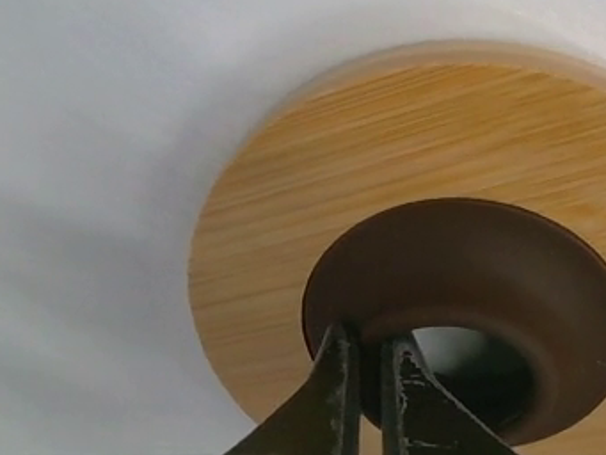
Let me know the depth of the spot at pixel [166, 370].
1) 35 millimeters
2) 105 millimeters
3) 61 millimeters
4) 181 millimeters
4

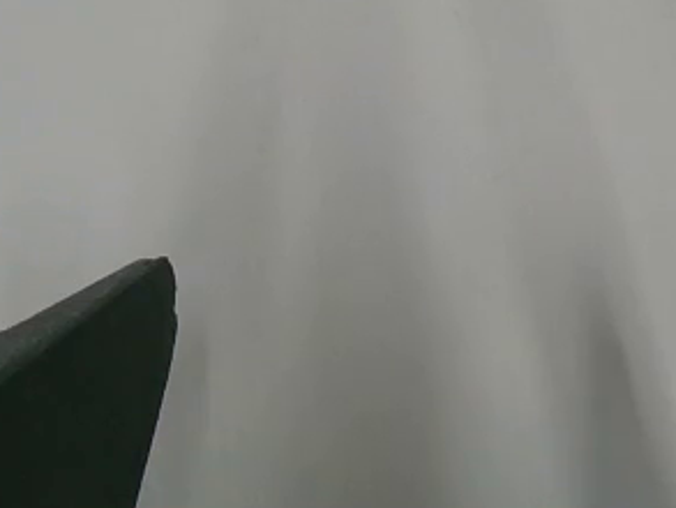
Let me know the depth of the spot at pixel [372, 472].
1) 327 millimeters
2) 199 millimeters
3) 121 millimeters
2

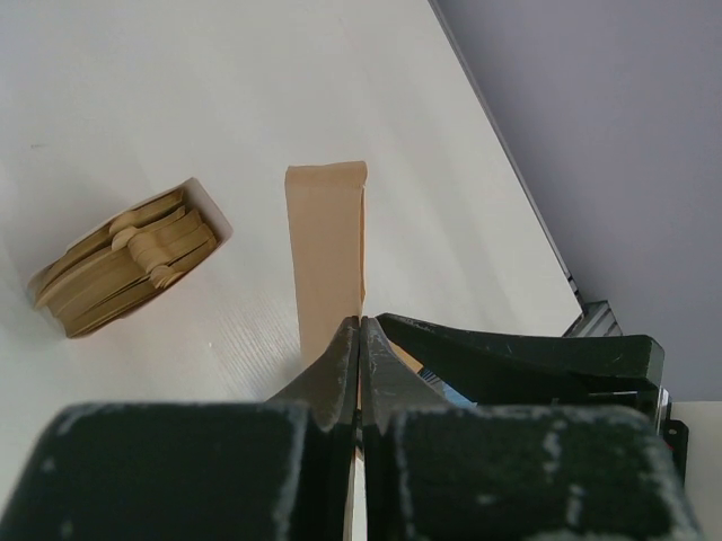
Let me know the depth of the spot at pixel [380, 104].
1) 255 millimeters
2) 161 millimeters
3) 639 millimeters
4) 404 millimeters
3

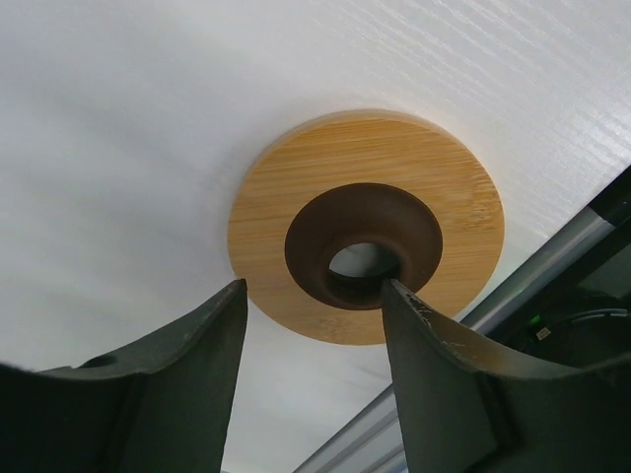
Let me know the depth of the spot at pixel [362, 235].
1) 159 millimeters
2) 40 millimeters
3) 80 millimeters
1

